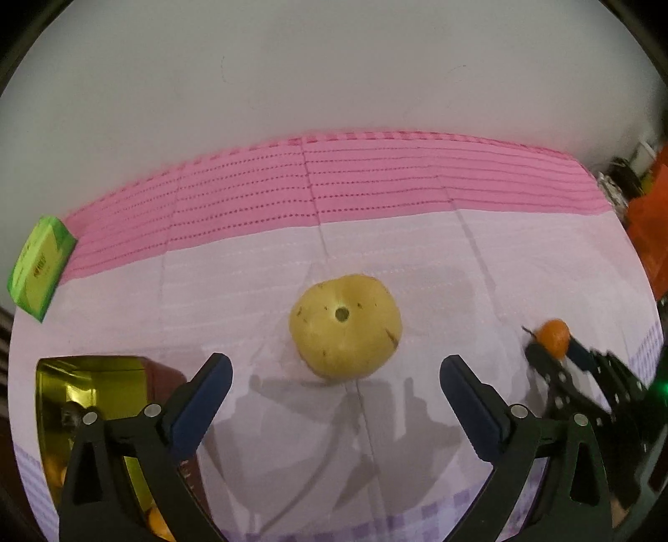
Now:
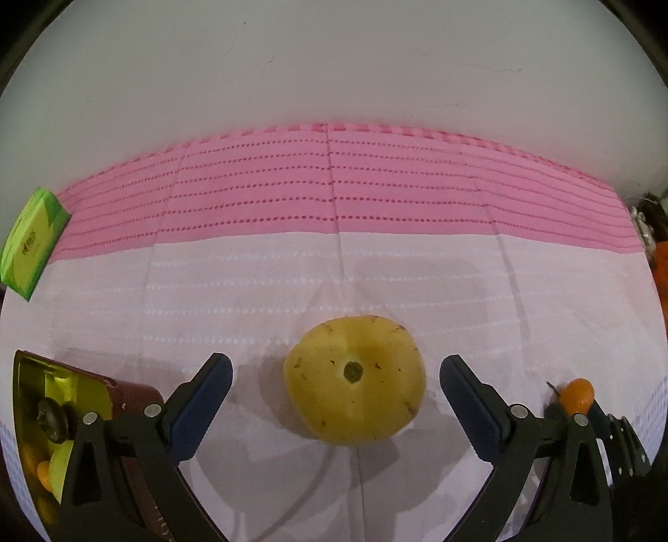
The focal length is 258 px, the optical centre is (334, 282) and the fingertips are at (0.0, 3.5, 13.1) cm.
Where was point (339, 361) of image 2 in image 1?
[331, 307]
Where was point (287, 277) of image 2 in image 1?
[283, 263]
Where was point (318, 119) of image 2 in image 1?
[294, 134]
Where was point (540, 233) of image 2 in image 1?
[499, 205]
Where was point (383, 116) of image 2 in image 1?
[350, 124]
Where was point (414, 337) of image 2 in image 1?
[390, 292]
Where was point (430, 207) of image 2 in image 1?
[394, 195]
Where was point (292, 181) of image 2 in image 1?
[277, 189]
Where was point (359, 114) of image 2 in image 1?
[330, 125]
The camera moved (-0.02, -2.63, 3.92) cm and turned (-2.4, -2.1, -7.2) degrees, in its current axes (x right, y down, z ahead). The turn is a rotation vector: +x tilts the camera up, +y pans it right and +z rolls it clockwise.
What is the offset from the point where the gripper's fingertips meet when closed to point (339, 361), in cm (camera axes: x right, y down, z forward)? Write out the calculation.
Match in image 1: (331, 307)
Lens distortion: small
Without the rotation = (331, 307) rotated by (2.4, 2.1, 7.2) degrees = (338, 296)
Disparity in y = 296 − 361 = -65 px
Pixels from centre = 296 − 282 = 14 px
Depth = (focal length × move down − pixels from centre × move ahead) ÷ disparity = (258 × (-2.63) − 14 × 3.92) ÷ (-65) = (-678.54 − 54.88) ÷ (-65) = -733.42 ÷ (-65) = 11.3 cm
Right of the camera = (x − centre x) × depth ÷ focal length = (339 − 334) × 11.3 ÷ 258 = 0.2 cm
Down from the camera = (y − centre y) × depth ÷ focal length = (361 − 282) × 11.3 ÷ 258 = 3.5 cm
From the fingertips = (right, down, depth) − fingertips = (0.2, 3.5, 11.3) − (0.0, 3.5, 13.1) = (0.2, 0.0, -1.8) cm
Between the fingers? yes
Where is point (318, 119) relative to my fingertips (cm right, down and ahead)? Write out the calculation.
Match in image 1: (294, 134)
Lens distortion: too large to triangulate
Depth ≈ 23.5 cm
Right of the camera ≈ -1.8 cm
Down from the camera ≈ -17.4 cm
From the fingertips = (right, down, depth) − fingertips = (-1.8, -17.4, 23.5) − (0.0, 3.5, 13.1) = (-1.8, -20.9, 10.4) cm
Between the fingers? no
